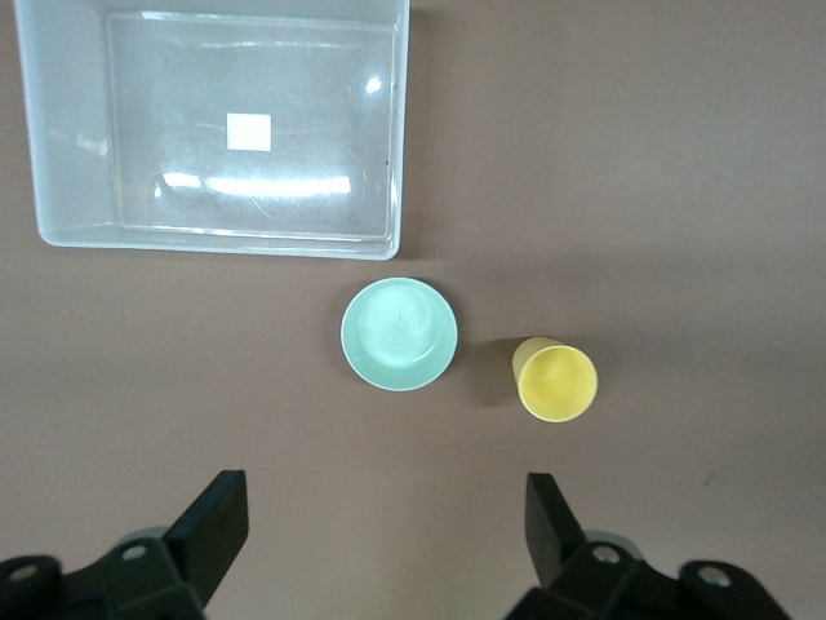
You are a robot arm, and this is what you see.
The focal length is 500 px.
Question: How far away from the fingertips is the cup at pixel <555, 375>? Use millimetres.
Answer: 415 mm

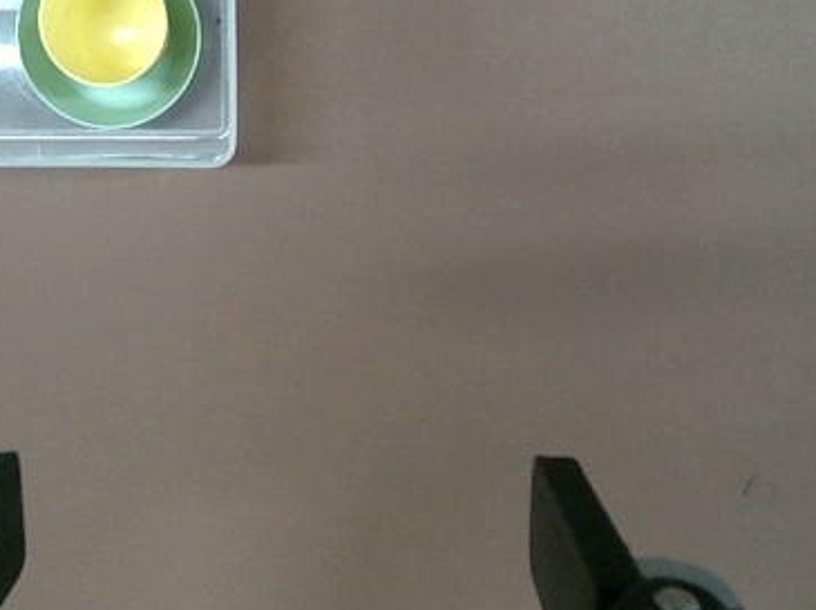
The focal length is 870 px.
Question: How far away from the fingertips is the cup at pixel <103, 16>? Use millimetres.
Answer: 447 mm

